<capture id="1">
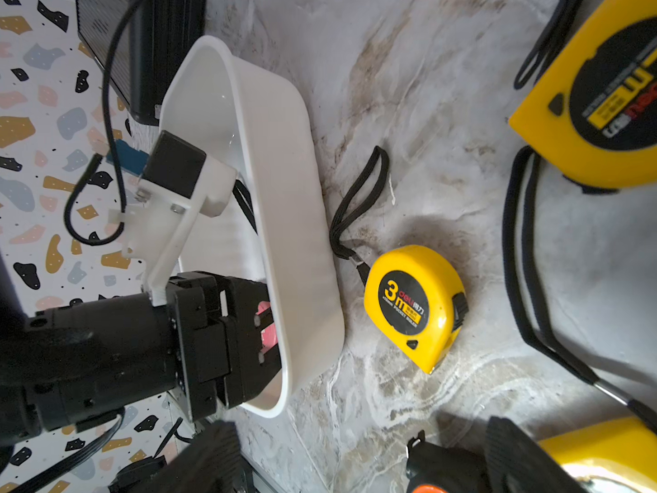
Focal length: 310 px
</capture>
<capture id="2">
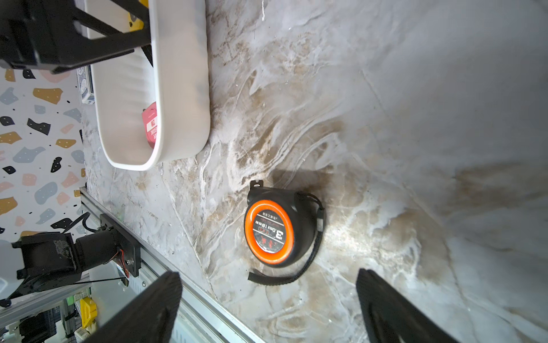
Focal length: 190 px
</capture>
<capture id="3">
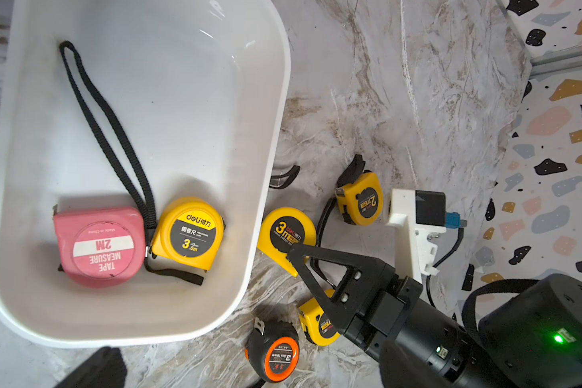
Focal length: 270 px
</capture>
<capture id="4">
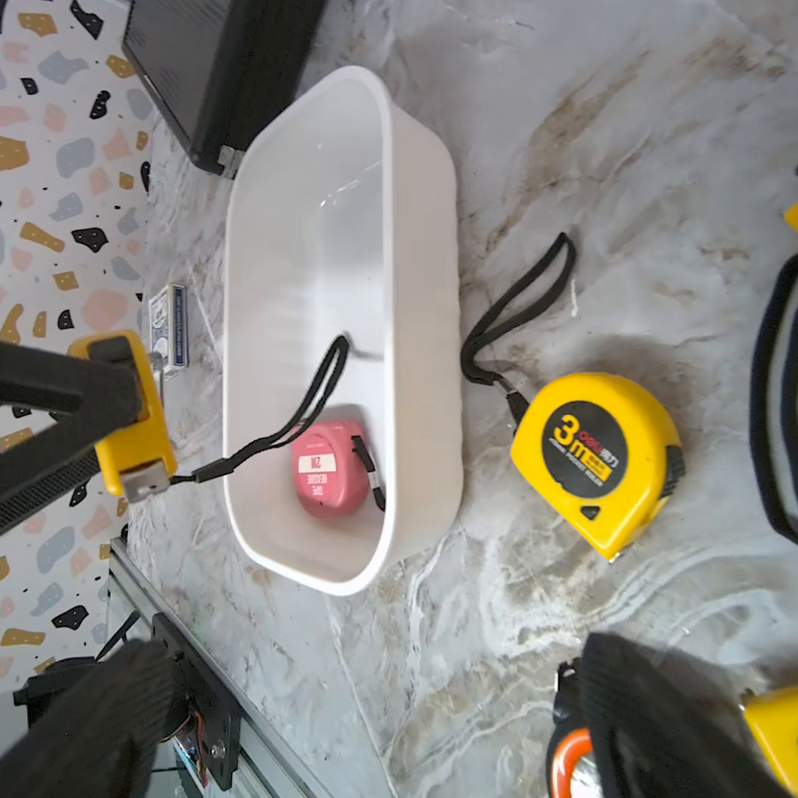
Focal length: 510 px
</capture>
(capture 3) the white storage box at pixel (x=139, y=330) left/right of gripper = left
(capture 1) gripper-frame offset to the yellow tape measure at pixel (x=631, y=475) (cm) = right: 9.6 / down: 2.6 / forward: 0.4
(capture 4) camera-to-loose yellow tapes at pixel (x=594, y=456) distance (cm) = 18.9
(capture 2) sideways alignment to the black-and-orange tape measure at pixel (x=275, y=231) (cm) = right: 0.3
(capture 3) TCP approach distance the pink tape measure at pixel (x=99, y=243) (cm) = 10.7
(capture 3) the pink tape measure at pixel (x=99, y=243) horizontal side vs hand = left
